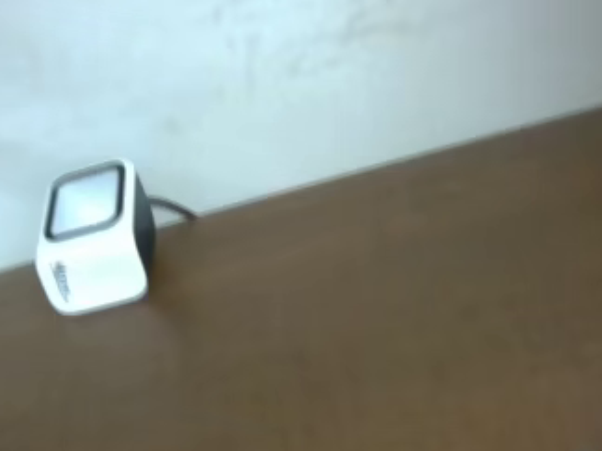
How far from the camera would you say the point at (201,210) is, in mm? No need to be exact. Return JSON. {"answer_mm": 643}
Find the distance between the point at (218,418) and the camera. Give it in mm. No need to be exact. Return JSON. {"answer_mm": 358}
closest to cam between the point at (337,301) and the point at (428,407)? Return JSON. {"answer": "point at (428,407)"}
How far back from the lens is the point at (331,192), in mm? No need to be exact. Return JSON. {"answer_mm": 609}
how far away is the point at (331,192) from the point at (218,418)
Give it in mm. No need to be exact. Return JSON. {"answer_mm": 303}
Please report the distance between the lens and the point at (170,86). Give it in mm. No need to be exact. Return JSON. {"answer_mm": 586}
